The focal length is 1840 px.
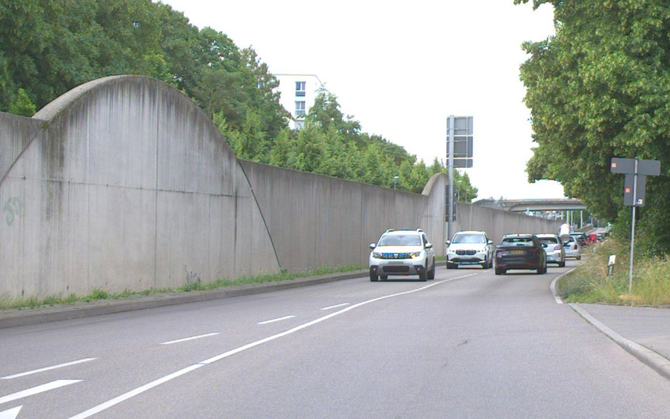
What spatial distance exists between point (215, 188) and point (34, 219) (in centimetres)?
1323

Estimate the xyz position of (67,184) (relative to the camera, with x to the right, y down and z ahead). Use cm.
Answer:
(-483, -45, 3333)

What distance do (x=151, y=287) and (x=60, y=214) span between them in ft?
20.3

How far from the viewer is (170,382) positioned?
17647 mm

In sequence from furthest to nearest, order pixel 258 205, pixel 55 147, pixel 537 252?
pixel 537 252 > pixel 258 205 > pixel 55 147

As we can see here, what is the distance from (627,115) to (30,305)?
52.4 ft

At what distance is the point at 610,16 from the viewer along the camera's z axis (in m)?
46.0

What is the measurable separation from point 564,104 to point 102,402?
2975 cm

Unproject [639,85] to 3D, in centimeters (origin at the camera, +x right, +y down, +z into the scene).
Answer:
(689, -279, 4137)

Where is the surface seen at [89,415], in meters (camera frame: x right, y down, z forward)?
(-1.95, 1.63, 14.66)

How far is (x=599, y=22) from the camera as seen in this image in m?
44.6

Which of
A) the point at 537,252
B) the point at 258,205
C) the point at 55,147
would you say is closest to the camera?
the point at 55,147

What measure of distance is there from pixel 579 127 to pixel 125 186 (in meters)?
12.1

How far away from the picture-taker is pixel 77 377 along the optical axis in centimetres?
1831

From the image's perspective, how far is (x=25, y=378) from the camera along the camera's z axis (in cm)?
1822

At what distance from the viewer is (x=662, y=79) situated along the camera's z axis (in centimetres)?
4144

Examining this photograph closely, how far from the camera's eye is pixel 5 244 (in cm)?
3023

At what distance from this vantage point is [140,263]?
38.2 meters

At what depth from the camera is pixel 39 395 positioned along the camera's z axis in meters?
16.4

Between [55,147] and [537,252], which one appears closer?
[55,147]

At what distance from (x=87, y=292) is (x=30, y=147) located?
4.10 metres
